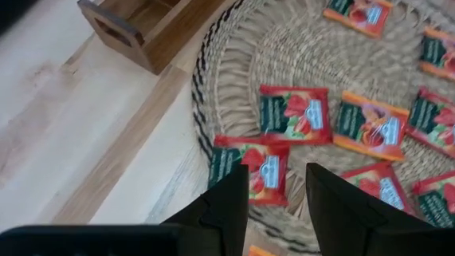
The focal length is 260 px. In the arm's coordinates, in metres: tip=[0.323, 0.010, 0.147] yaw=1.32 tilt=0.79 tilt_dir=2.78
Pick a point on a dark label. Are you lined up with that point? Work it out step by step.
Dark label: at (226, 157)
Going straight down, the gripper lands at: (248, 218)
Error right in the image ≈ -0.023 m
Error up in the image ≈ 0.055 m
Image right, in the arm's axes = (cos(yaw), sin(yaw)) = (cos(1.32), sin(1.32)) = (0.248, 0.969)
Image up, in the arm's axes = (-sin(yaw), cos(yaw)) = (-0.969, 0.248)
Move = error right · image right + error up · image up = -0.023 · (0.248, 0.969) + 0.055 · (-0.969, 0.248) = (-0.059, -0.009) m
Goal = tip + move = (0.323, 0.010) + (-0.059, -0.009) = (0.264, 0.001) m
Distance to move = √((-0.059)² + (-0.009)²) = 0.060 m
Lined up (within 0.02 m)? 0.060 ≥ 0.02, so no
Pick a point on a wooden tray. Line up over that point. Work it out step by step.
Wooden tray: at (145, 18)
Going straight down, the gripper lands at: (248, 218)
Error right in the image ≈ -0.127 m
Error up in the image ≈ 0.222 m
Image right, in the arm's axes = (cos(yaw), sin(yaw)) = (cos(1.32), sin(1.32)) = (0.248, 0.969)
Image up, in the arm's axes = (-sin(yaw), cos(yaw)) = (-0.969, 0.248)
Move = error right · image right + error up · image up = -0.127 · (0.248, 0.969) + 0.222 · (-0.969, 0.248) = (-0.247, -0.068) m
Goal = tip + move = (0.323, 0.010) + (-0.247, -0.068) = (0.076, -0.058) m
Distance to move = √((-0.247)² + (-0.068)²) = 0.256 m
Lined up before moving (within 0.02 m)? 0.256 ≥ 0.02, so no
